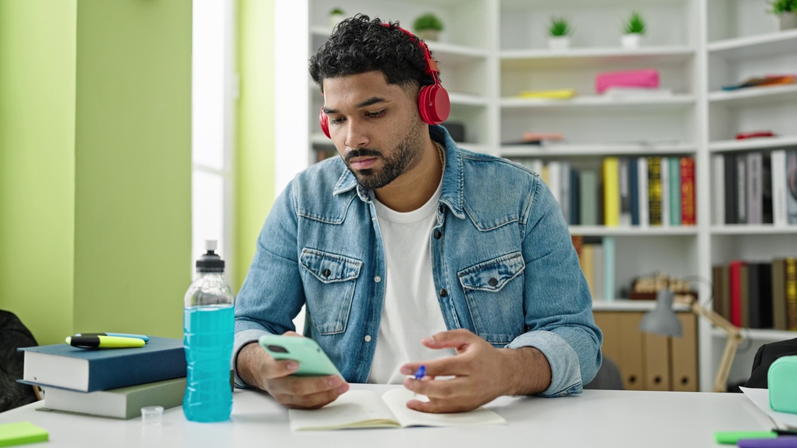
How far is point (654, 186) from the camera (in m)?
3.281
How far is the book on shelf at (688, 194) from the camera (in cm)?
325.4
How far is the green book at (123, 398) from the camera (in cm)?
94.5
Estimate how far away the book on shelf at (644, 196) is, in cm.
329.1
